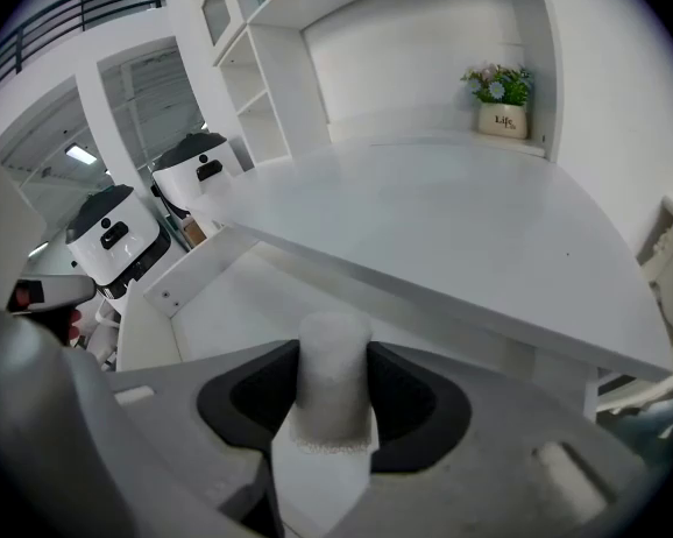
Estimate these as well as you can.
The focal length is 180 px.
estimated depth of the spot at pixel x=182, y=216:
0.829 m
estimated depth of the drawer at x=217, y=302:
0.297 m
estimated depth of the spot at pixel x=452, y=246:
0.091 m
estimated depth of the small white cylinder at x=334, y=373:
0.085 m
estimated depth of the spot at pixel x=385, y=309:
0.215 m
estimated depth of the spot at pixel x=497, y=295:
0.063 m
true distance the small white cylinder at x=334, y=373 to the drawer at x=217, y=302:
0.309 m
